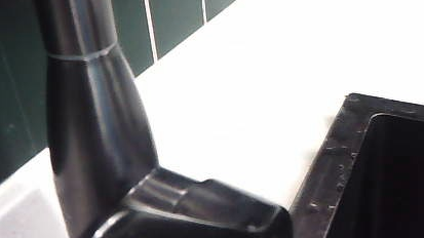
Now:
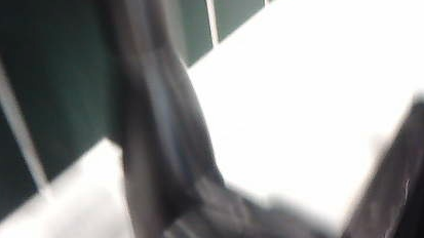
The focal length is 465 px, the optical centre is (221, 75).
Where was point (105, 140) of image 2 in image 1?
[42, 154]
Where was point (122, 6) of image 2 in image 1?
[62, 6]
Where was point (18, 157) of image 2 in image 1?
out of view
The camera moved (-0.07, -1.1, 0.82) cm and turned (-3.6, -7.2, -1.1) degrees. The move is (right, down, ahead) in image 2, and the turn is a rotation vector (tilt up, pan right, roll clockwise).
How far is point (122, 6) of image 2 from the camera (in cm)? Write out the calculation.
Match in image 1: (62, 6)
Lens distortion: small
Corrected for the turn = (62, 6) rotated by (3.6, 7.2, 1.1) degrees = (125, -24)
Disparity in y = -24 - 6 = -30 px
Pixels from centre = -24 - 75 = -99 px
Depth = (focal length · move down - pixels from centre · move ahead) / disparity = (465 · (-1.1) - (-99) · 0.82) / (-30) = (-511.5 - (-81.18)) / (-30) = -430.32 / (-30) = 14.3 cm
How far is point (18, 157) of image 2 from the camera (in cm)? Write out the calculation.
Match in image 1: out of view, so can't triangulate
Depth ≈ 22.5 cm
